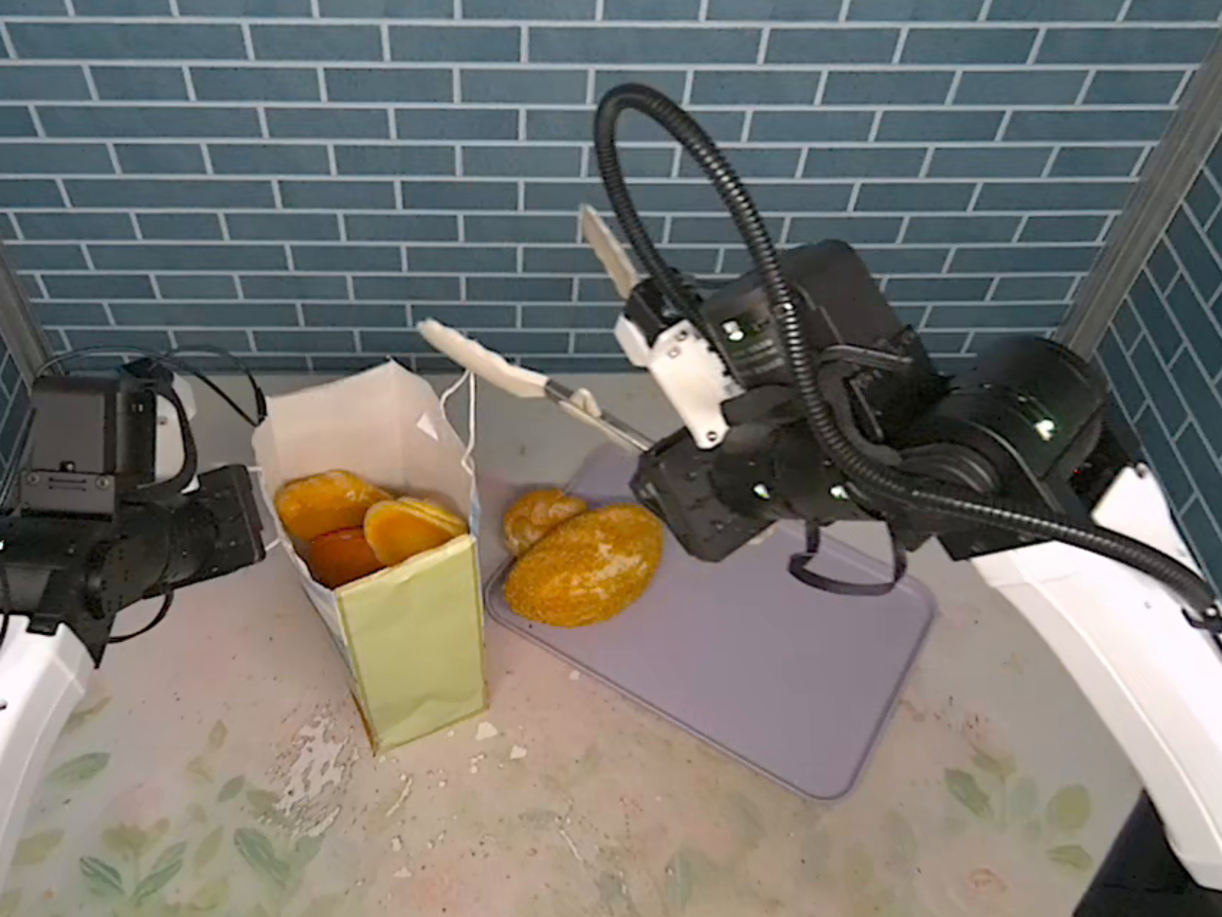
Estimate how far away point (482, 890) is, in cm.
87.3
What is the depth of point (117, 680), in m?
0.995
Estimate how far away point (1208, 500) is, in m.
1.022
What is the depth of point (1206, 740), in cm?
41.3
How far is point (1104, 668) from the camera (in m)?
0.427
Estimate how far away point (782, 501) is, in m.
0.525
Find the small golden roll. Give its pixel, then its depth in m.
(528, 518), 1.044 m
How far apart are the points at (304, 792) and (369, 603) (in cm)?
26.8
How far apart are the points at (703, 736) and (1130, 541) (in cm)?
60.1
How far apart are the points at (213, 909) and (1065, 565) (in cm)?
71.6
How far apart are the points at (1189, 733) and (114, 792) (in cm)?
82.0
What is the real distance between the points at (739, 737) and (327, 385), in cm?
47.5
